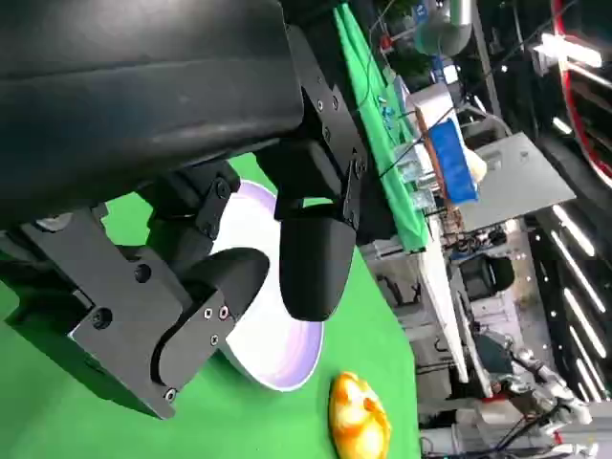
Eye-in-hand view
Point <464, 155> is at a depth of 1.01 m.
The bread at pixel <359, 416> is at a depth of 0.41 m.
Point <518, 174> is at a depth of 1.46 m.
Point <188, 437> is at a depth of 0.24 m.
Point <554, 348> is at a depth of 4.29 m.
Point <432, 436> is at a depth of 2.38 m.
